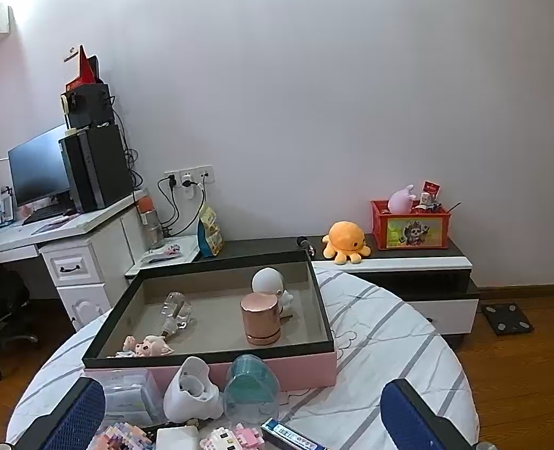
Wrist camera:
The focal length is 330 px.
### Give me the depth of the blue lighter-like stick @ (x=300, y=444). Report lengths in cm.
23 cm.

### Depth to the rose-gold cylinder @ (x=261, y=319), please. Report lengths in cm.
38 cm.

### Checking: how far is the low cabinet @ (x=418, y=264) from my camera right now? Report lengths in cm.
120 cm.

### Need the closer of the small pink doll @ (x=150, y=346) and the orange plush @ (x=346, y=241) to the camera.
The small pink doll.

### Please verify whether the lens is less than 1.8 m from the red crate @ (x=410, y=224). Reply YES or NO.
YES.

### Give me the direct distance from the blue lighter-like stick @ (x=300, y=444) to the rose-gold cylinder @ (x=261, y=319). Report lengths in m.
0.17 m.

